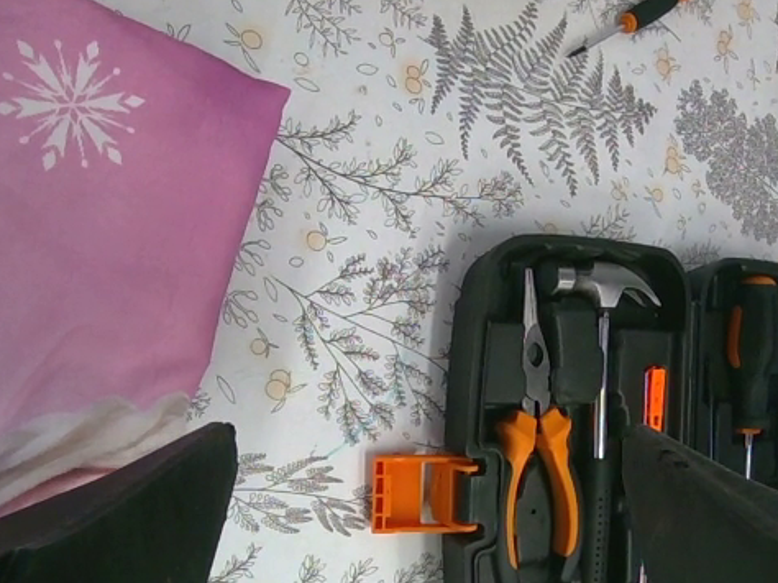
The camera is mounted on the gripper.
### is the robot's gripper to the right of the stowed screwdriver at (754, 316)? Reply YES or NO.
NO

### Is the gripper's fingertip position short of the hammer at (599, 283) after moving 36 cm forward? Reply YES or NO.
NO

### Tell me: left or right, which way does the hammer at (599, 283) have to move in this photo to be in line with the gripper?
left

